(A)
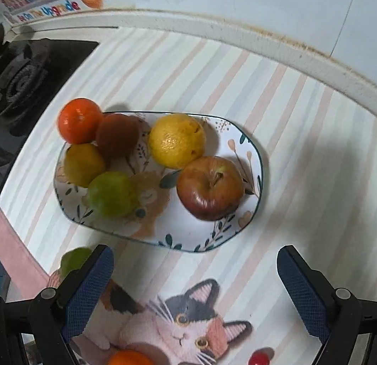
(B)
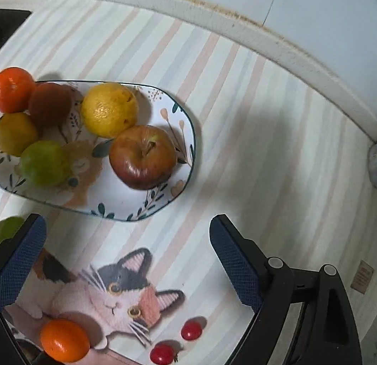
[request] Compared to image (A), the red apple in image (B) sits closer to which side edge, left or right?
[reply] Left.
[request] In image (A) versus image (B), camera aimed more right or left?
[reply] Left.
